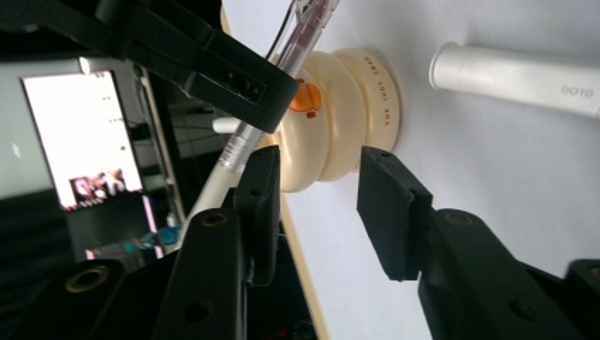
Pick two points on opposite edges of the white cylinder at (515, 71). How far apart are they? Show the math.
Physical size ~ 2.3 cm
Edges: (513, 100), (518, 52)
Apparent size = sqrt((518 - 513)**2 + (100 - 52)**2) = 48 px
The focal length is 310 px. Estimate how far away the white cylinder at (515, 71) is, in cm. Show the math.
Depth = focal length * physical size / apparent size = 310 * 2.3 / 48 = 14.9 cm
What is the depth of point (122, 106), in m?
1.317
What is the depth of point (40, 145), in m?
1.181
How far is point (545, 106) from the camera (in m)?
0.146
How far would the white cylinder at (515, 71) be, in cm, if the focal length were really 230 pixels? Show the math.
Depth = focal length * physical size / apparent size = 230 * 2.3 / 48 = 11.0 cm
